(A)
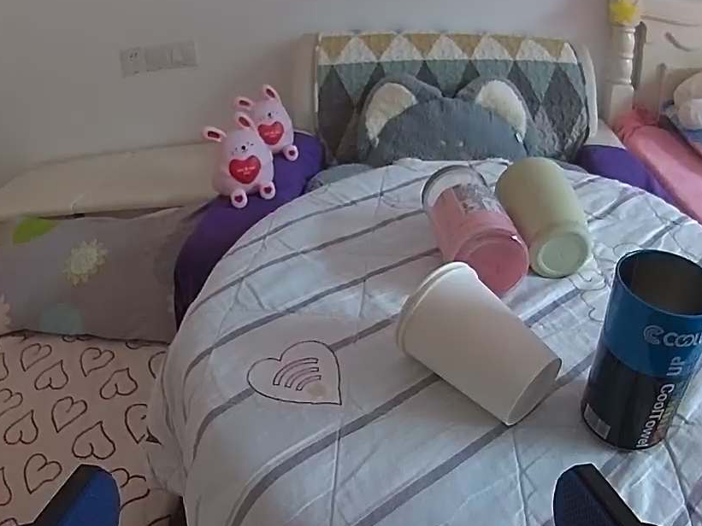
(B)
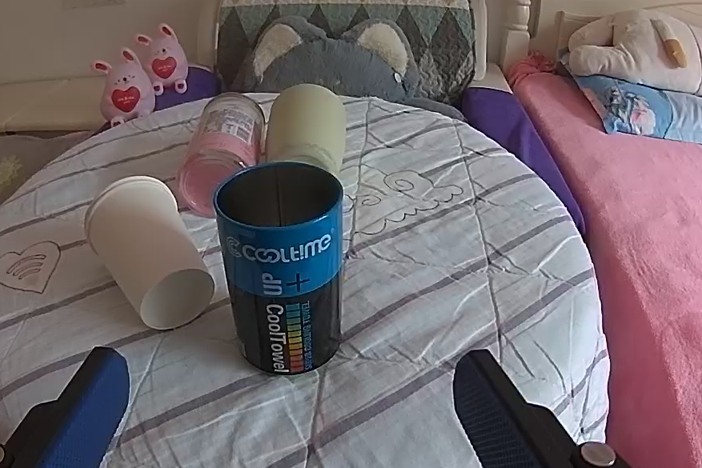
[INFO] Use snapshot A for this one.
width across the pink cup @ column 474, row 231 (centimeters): 6.4
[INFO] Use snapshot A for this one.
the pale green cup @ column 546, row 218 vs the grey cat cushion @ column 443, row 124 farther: grey cat cushion
